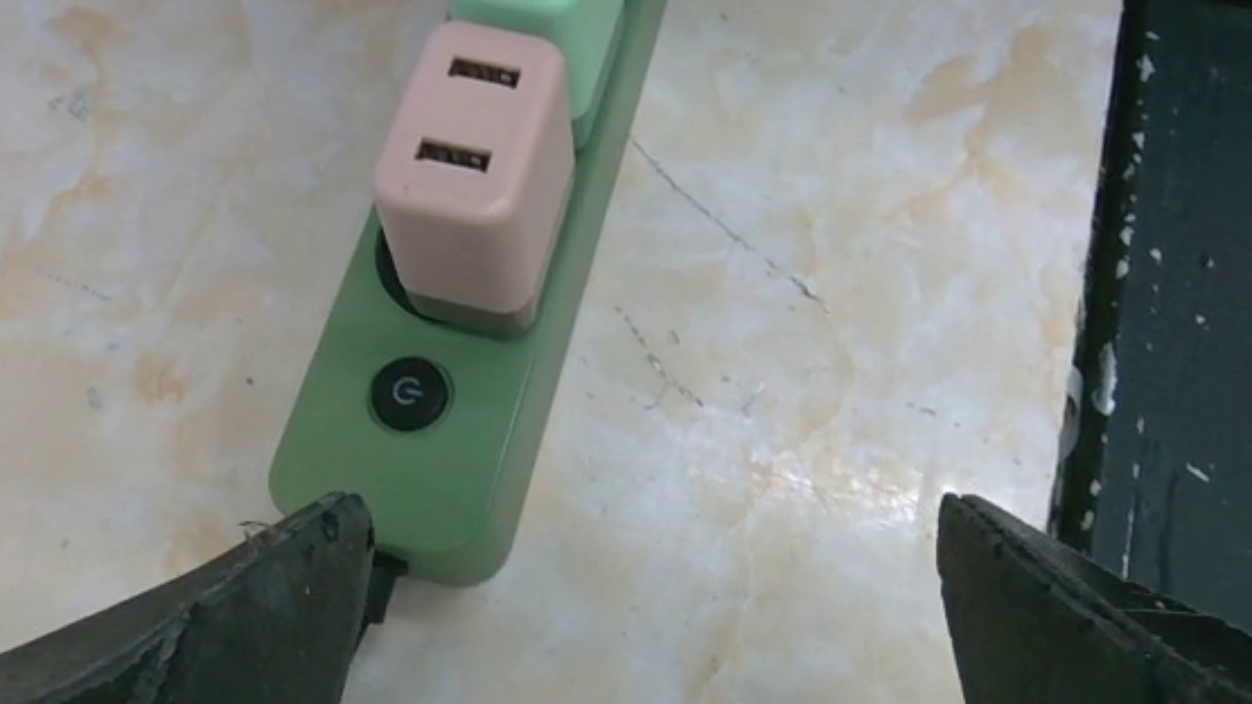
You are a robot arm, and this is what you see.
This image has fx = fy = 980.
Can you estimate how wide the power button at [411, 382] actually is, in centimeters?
Around 1.6 centimeters across.
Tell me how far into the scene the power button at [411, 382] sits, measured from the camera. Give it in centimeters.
That's 19.6 centimeters.
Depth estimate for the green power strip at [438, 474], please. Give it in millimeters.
About 191 millimeters from the camera.
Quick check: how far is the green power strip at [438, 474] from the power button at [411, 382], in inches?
Roughly 0.8 inches in a straight line.
